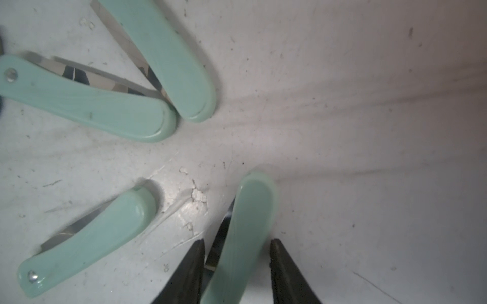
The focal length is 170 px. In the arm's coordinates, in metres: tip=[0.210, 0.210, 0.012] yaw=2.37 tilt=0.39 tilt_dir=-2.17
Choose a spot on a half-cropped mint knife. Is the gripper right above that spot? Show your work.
Half-cropped mint knife: pixel (254, 205)
Going straight down, the gripper lands at: (238, 249)
Gap right in the picture: about 0.009 m
Gap up in the picture: about 0.025 m
Picture right, in the arm's axes = (cos(yaw), sin(yaw)) = (cos(2.37), sin(2.37)) = (-0.717, 0.697)
Picture up, in the arm's axes = (-sin(yaw), cos(yaw)) = (-0.697, -0.717)
Move = gap right * picture right + gap up * picture up = 0.009 * (-0.717, 0.697) + 0.025 * (-0.697, -0.717) = (-0.024, -0.012) m
New position = tip + move = (0.210, 0.210) + (-0.024, -0.012) = (0.186, 0.198) m
Length of the move = sqrt((-0.024)^2 + (-0.012)^2) = 0.027 m
Lined up (within 0.02 m)? 0.027 >= 0.02, so no
